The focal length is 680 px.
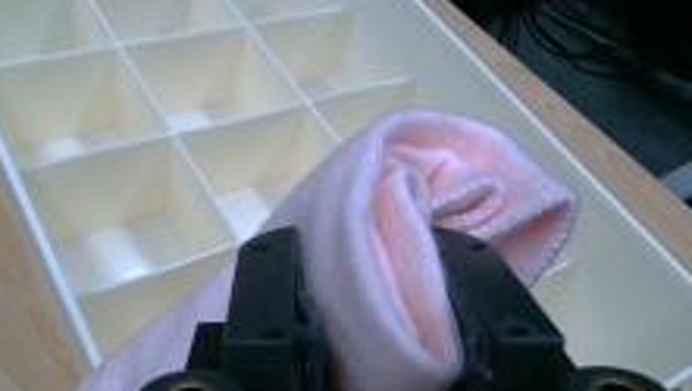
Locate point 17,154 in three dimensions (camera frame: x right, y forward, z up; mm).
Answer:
(-147, 297, 18)

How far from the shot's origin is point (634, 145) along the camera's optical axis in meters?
1.48

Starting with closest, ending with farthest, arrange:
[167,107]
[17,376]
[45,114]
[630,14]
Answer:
[17,376], [45,114], [167,107], [630,14]

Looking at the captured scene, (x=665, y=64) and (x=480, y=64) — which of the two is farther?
(x=665, y=64)

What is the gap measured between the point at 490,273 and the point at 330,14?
28.0 cm

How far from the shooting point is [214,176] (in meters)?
0.30

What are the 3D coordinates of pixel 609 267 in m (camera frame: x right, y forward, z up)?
(0.101, 0.269, -0.028)

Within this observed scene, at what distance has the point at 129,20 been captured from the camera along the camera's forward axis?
34.5 cm

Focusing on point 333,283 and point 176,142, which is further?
point 176,142

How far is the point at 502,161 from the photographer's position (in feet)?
0.35

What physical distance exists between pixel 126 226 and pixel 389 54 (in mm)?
151

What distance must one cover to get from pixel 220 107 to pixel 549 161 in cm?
16.2

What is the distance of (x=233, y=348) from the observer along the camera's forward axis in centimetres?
6.8

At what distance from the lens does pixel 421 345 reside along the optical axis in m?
0.08

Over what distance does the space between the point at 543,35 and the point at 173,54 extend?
1.47m

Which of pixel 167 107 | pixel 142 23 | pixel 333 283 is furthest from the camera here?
pixel 142 23

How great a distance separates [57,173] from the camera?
0.810 ft

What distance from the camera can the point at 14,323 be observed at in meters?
0.25

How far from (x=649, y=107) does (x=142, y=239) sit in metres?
1.52

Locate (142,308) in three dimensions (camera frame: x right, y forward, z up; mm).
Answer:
(-71, 233, -40)

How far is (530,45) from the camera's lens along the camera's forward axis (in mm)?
1633

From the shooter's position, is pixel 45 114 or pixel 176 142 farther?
pixel 45 114

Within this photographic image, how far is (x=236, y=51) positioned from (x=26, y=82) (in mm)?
97
